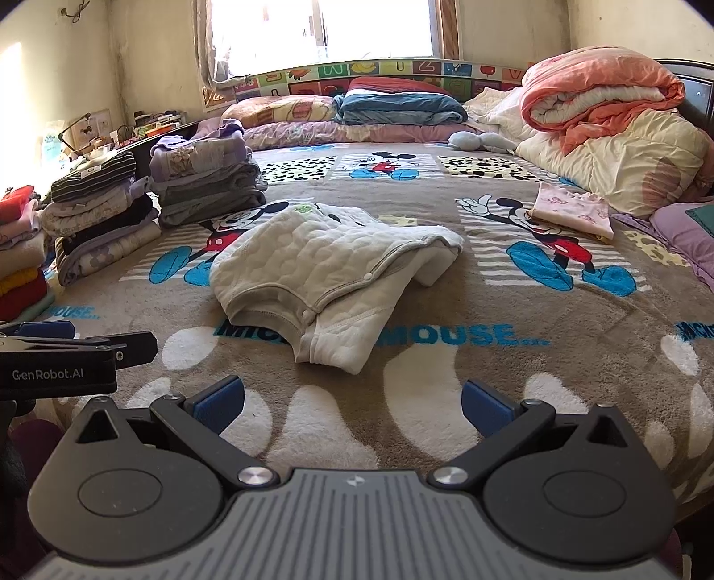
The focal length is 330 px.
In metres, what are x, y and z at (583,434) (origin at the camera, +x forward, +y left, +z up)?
(0.062, -0.056, -0.033)

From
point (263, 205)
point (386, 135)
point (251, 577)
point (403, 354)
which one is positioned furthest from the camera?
point (386, 135)

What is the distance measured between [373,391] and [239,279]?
0.661 feet

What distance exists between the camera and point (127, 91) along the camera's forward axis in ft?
5.247

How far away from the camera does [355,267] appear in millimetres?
325

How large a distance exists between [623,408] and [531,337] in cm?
12.9

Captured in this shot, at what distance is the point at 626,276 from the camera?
0.380 m

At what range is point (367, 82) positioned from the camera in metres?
1.448

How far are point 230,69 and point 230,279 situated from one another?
1.801m

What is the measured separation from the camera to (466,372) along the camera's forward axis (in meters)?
0.289

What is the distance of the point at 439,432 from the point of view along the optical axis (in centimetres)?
24.7

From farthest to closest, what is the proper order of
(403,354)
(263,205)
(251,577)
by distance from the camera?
(263,205)
(403,354)
(251,577)

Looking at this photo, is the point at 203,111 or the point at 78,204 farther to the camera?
the point at 203,111

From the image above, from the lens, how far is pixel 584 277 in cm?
38.7

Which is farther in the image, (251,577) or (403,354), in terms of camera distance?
(403,354)

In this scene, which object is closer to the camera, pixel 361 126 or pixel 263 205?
pixel 263 205

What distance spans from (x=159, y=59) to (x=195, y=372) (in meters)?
2.330

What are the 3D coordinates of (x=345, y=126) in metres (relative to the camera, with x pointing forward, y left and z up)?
(1.298, 0.031, 0.751)

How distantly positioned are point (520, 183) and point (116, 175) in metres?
0.922

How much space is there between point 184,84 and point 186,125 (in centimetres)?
32.7

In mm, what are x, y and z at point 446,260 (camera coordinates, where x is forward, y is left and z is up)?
(384, -112, 47)

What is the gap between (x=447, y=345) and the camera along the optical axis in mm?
317

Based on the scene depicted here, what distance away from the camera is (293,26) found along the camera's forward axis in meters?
1.425
